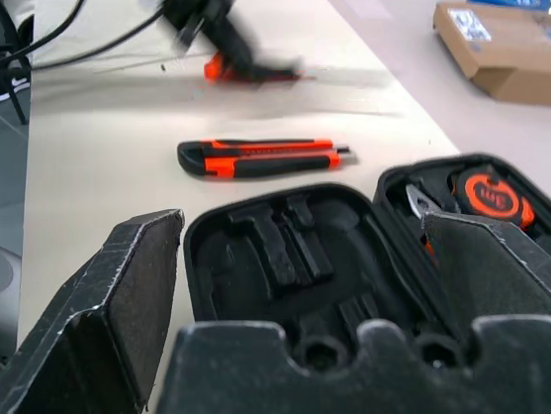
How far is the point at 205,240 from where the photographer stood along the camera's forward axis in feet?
0.88

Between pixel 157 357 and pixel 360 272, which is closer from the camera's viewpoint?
pixel 157 357

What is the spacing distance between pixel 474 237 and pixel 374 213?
0.680 feet

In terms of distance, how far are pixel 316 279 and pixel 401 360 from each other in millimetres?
208

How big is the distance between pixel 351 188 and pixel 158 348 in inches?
9.32

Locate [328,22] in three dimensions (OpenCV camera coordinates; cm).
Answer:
(7.4, -25.4, 53.7)

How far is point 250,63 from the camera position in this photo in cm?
39.5

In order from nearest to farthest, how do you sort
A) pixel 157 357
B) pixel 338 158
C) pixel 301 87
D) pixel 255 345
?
pixel 255 345, pixel 157 357, pixel 338 158, pixel 301 87

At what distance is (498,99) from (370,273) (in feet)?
1.00

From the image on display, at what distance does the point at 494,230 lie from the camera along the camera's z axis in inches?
2.89

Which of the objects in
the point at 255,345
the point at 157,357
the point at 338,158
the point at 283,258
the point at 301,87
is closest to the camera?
the point at 255,345

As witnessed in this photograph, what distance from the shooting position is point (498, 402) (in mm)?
43

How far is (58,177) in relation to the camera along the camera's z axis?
1.026ft

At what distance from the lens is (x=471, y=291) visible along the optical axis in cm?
7.9

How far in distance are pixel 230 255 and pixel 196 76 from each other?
23.3cm

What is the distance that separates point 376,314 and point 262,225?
0.09 metres

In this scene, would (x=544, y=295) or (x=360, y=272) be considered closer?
(x=544, y=295)

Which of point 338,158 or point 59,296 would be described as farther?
point 338,158

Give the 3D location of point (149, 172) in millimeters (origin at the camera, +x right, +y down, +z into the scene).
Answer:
(-103, -28, 323)

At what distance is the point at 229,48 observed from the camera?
0.38 metres

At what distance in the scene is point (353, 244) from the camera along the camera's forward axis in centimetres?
27.7

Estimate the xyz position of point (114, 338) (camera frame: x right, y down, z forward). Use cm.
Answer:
(-2.5, 2.0, 6.0)

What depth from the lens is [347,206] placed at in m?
0.30
